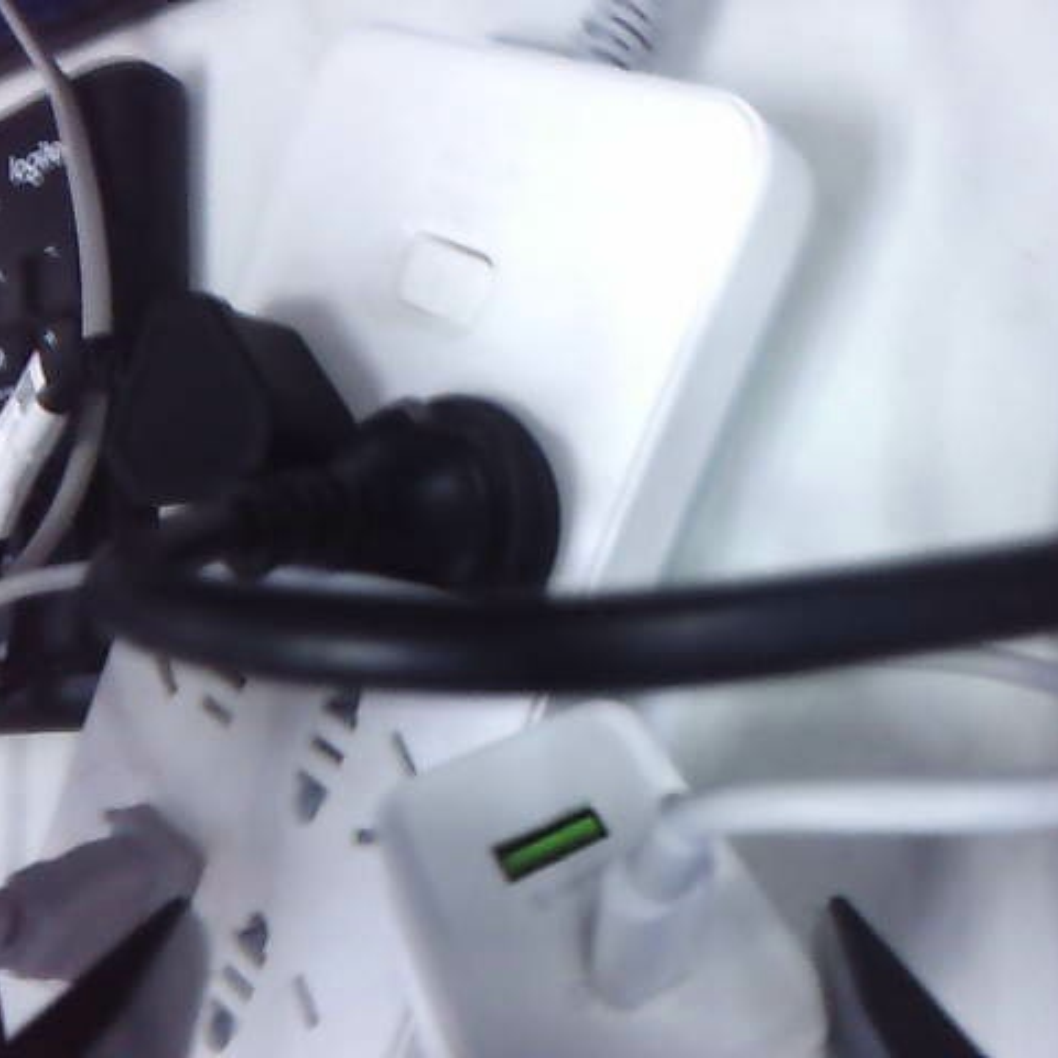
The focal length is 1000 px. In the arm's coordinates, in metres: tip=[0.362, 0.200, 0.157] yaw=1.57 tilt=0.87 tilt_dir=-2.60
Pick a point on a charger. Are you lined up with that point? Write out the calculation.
Charger: at (571, 904)
Going straight down, the gripper lands at: (509, 915)
Offset right in the image: about 0.005 m
Offset up in the image: about 0.001 m
Image right, in the arm's axes = (cos(yaw), sin(yaw)) = (cos(1.57), sin(1.57)) = (0.001, 1.000)
Image up, in the arm's axes = (-sin(yaw), cos(yaw)) = (-1.000, 0.001)
Move = offset right * image right + offset up * image up = 0.005 * (0.001, 1.000) + 0.001 * (-1.000, 0.001) = (-0.001, 0.005) m
New position = tip + move = (0.362, 0.200) + (-0.001, 0.005) = (0.361, 0.205) m
Length of the move = sqrt((-0.001)^2 + 0.005^2) = 0.005 m
Lined up (within 0.02 m)? 0.005 < 0.02, so yes
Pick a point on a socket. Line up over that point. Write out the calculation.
Socket: at (250, 781)
Going straight down, the gripper lands at: (509, 915)
Offset right in the image: about -0.077 m
Offset up in the image: about 0.006 m
Image right, in the arm's axes = (cos(yaw), sin(yaw)) = (cos(1.57), sin(1.57)) = (0.001, 1.000)
Image up, in the arm's axes = (-sin(yaw), cos(yaw)) = (-1.000, 0.001)
Move = offset right * image right + offset up * image up = -0.077 * (0.001, 1.000) + 0.006 * (-1.000, 0.001) = (-0.006, -0.077) m
New position = tip + move = (0.362, 0.200) + (-0.006, -0.077) = (0.356, 0.123) m
Length of the move = sqrt((-0.006)^2 + (-0.077)^2) = 0.077 m
Already lined up (within 0.02 m)? 0.077 >= 0.02, so no
